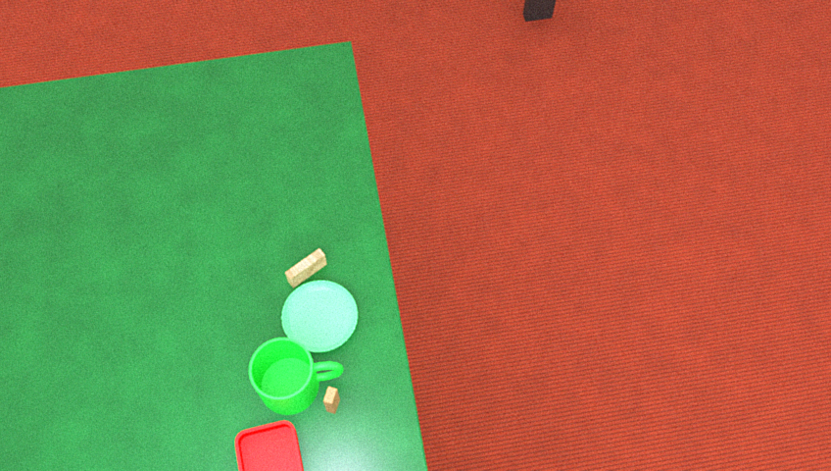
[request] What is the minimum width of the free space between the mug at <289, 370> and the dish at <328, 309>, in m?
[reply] 0.010 m
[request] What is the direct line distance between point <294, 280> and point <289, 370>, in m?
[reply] 0.127 m
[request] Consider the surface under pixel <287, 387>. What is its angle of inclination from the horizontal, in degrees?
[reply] 0°
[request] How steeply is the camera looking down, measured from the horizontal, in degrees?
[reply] 65°
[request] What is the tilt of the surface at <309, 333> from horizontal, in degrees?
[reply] 0°
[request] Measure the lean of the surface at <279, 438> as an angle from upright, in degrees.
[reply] 90°
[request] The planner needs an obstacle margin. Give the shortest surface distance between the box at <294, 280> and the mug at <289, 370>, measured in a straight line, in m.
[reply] 0.102 m
